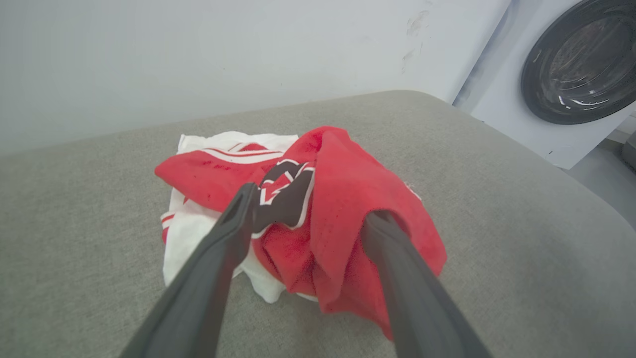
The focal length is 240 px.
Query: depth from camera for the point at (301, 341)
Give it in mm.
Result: About 151 millimeters
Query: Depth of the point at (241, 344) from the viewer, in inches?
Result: About 5.7 inches
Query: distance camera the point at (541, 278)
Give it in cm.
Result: About 22.8 centimeters
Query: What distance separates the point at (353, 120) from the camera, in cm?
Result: About 38.9 centimeters
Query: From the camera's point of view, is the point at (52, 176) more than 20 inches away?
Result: Nope
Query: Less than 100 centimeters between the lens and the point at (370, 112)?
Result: Yep
